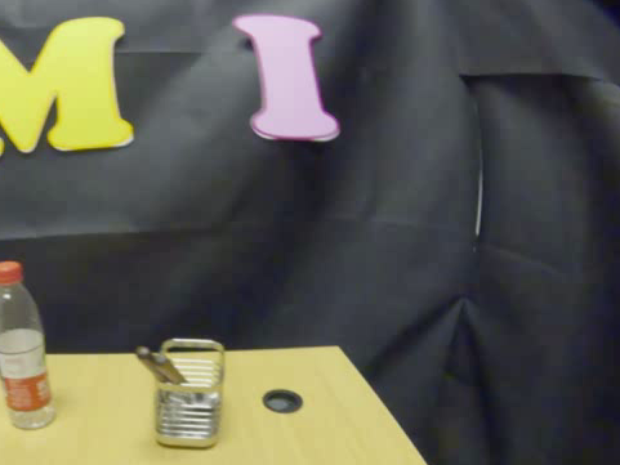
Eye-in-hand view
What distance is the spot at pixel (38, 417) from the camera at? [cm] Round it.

About 37 centimeters from the camera.

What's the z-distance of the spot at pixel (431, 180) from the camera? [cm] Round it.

Approximately 87 centimeters.

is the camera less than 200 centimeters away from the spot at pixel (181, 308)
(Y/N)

Y.

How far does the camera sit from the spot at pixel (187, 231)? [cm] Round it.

That's 75 centimeters.

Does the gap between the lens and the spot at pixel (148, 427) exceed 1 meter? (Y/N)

N.

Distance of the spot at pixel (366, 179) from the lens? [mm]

Depth: 849 millimeters.

